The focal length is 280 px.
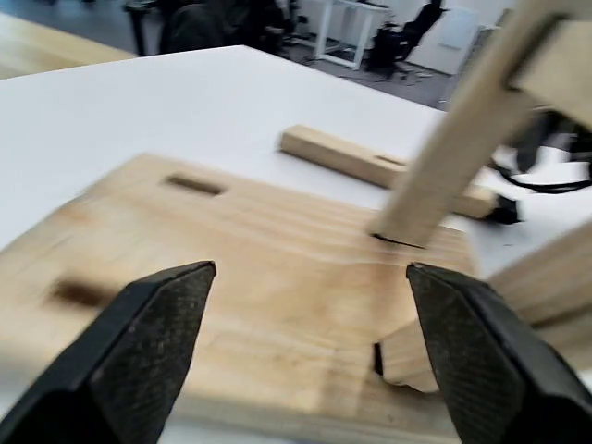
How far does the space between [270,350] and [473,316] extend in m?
0.08

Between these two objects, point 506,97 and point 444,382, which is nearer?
point 444,382

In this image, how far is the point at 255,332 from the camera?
0.12 m

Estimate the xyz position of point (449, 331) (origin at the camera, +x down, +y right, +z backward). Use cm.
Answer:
(2.2, 3.7, -7.2)

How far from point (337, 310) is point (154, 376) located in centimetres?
8.5

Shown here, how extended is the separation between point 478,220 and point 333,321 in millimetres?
231

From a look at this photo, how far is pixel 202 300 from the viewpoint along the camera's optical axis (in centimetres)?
9.1

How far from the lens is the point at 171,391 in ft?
0.24

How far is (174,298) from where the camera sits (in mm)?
73

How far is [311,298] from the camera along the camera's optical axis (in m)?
0.14

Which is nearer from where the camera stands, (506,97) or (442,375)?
(442,375)

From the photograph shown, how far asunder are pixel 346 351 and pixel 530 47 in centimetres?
15.1

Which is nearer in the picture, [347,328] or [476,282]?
[476,282]

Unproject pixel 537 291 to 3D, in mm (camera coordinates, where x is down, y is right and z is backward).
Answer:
(13, 65, -78)

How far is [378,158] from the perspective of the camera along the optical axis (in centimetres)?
28.9

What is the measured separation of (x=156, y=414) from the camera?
0.07 m

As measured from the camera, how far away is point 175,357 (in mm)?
74
